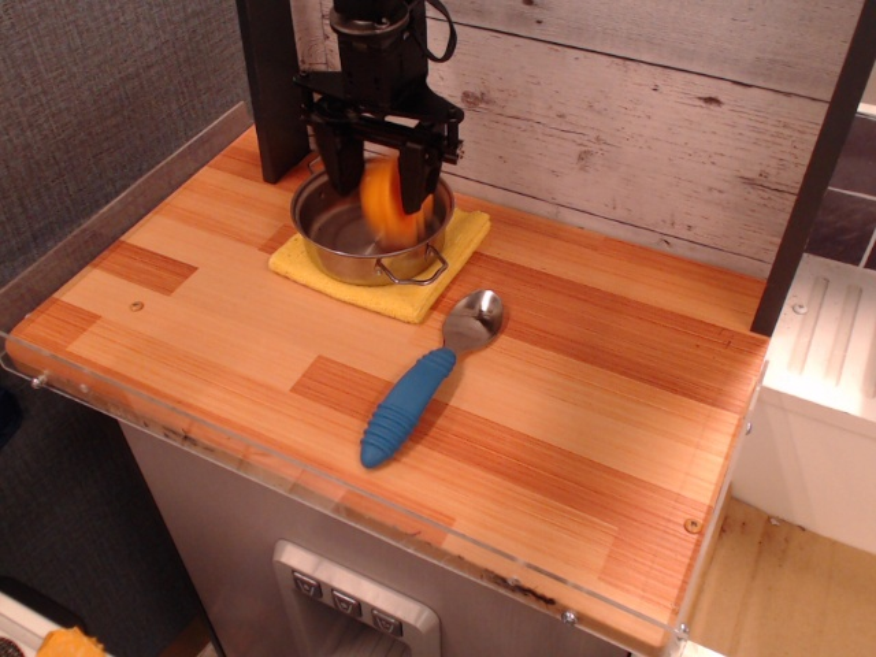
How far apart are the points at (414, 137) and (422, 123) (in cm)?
1.0
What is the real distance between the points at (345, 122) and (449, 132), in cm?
6.6
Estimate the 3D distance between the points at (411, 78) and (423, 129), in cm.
3.0
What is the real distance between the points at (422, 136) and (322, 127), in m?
0.061
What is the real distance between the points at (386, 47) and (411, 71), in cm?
3.5
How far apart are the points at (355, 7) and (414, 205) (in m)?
0.115
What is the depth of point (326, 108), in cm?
47.0
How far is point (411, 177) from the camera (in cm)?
46.2
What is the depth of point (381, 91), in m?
0.435
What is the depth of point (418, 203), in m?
0.475
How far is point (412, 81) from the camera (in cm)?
45.6
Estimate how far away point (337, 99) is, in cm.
45.5
